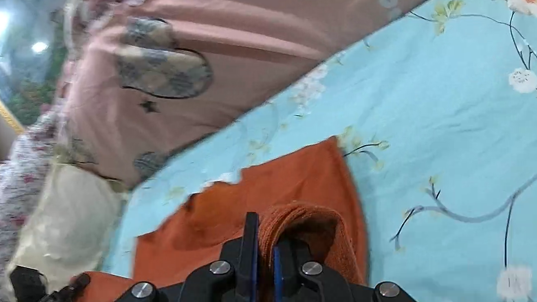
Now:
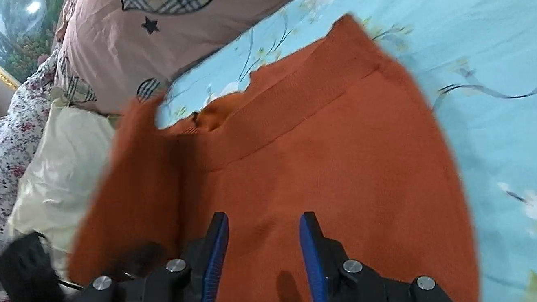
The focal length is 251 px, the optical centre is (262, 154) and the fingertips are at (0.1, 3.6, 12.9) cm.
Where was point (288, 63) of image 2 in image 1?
[276, 166]
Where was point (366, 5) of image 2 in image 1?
[350, 107]
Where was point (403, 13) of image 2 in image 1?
[384, 122]
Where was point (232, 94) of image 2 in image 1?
[225, 185]
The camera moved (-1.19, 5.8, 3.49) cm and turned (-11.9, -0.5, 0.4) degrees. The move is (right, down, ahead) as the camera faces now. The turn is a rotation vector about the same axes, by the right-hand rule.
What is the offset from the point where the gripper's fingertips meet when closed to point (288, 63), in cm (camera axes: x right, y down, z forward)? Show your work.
Match in image 1: (276, 166)
Lens distortion: too large to triangulate
Depth ~ 28.1 cm
Right of the camera ~ 3.0 cm
Down from the camera ~ -10.7 cm
Offset = (right, down, depth) - fingertips = (3.0, -10.7, 28.1) - (0.1, 3.6, 12.9) = (2.9, -14.3, 15.2) cm
Is that point where the fingertips would close? no
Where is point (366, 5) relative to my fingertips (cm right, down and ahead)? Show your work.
Match in image 1: (350, 107)
Lens distortion: too large to triangulate
Depth ~ 23.6 cm
Right of the camera ~ 12.0 cm
Down from the camera ~ -17.3 cm
Offset = (right, down, depth) - fingertips = (12.0, -17.3, 23.6) - (0.1, 3.6, 12.9) = (11.9, -20.9, 10.7) cm
Is that point where the fingertips would close? no
